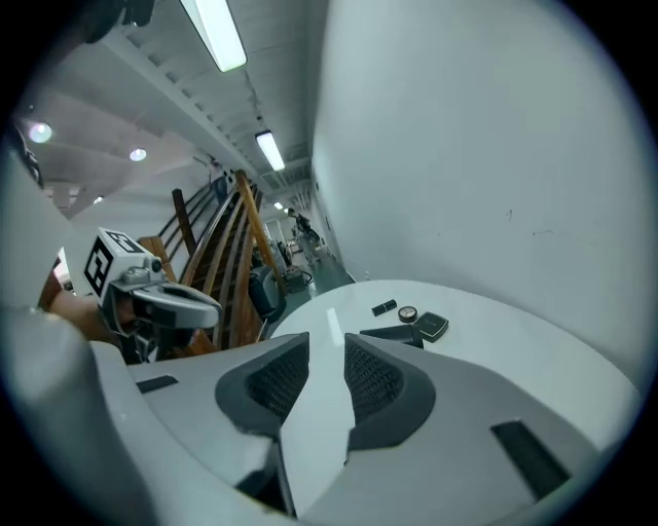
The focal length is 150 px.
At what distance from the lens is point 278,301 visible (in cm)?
231.6

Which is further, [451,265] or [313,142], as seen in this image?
[313,142]

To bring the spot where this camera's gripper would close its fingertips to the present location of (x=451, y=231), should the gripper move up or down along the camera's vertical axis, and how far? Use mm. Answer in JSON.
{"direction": "up", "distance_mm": 142}

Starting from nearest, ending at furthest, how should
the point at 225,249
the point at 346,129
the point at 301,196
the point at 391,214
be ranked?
the point at 391,214 → the point at 346,129 → the point at 225,249 → the point at 301,196

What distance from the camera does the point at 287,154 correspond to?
2.712m

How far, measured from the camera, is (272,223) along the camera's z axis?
3958 mm

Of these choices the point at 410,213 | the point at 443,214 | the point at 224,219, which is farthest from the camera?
the point at 224,219

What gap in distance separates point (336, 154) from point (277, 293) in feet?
6.820

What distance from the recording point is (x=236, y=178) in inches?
88.62

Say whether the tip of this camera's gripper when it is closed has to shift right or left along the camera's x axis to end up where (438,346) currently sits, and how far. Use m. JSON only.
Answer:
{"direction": "right", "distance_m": 0.230}

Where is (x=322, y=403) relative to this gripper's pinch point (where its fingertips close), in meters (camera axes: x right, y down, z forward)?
(-0.006, 0.211, 0.120)

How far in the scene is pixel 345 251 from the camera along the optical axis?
2.244 metres

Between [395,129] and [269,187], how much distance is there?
4.016m

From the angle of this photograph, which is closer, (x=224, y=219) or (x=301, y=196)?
(x=224, y=219)

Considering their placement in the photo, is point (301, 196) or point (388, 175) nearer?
point (388, 175)

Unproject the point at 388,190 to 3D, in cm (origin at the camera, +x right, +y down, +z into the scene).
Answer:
(28.1, -33.8, 68.2)

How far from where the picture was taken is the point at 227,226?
155.1cm

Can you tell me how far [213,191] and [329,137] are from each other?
4.306 metres

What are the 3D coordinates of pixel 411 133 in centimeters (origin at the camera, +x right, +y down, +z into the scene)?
(26.9, -41.9, 38.7)

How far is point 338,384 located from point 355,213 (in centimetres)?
124.8

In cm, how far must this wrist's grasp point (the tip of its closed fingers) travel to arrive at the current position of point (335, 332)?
34.9

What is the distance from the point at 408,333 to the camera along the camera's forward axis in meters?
0.246

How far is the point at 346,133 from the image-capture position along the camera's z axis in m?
0.849

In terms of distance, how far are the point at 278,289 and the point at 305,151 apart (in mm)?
2741

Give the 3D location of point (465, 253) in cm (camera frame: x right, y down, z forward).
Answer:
(39.6, -2.2, 36.8)

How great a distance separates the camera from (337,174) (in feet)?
4.596

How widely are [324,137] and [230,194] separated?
1.413 meters
